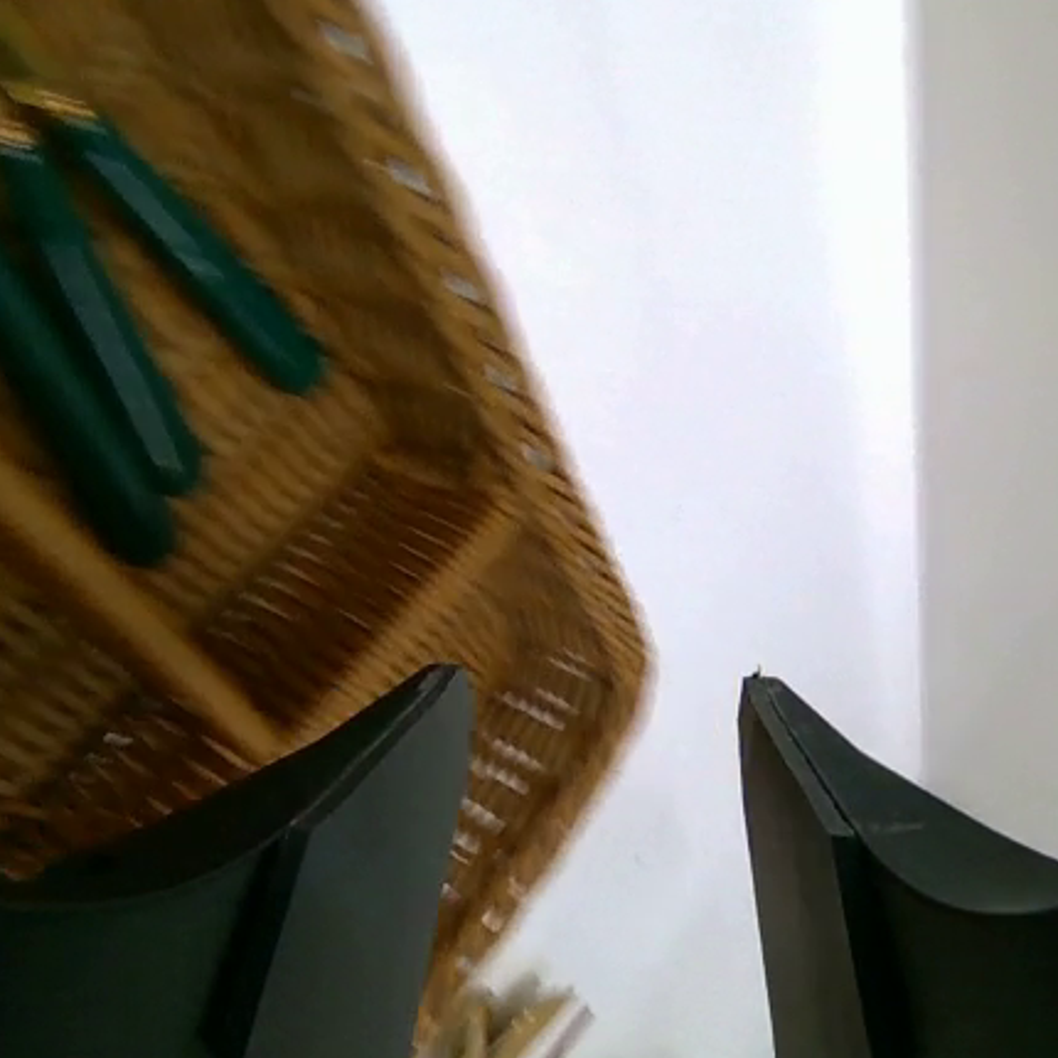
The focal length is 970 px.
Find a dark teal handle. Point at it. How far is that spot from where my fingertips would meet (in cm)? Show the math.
Where the fingertips would meet: at (595, 690), depth ≈ 14.9 cm
Dark teal handle: at (124, 505), depth ≈ 20.8 cm
Forward = object depth - fingertip depth = 20.8 - 14.9 = 5.9 cm
Right of the fingertips ≈ -10.4 cm
Down from the fingertips ≈ -3.3 cm
Straight-line distance = √(forward² + right² + down²) = √(5.9² + (-10.4)² + (-3.3)²) = 12.4 cm
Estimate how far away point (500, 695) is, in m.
0.347
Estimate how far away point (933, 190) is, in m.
0.529
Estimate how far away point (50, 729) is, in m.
0.225
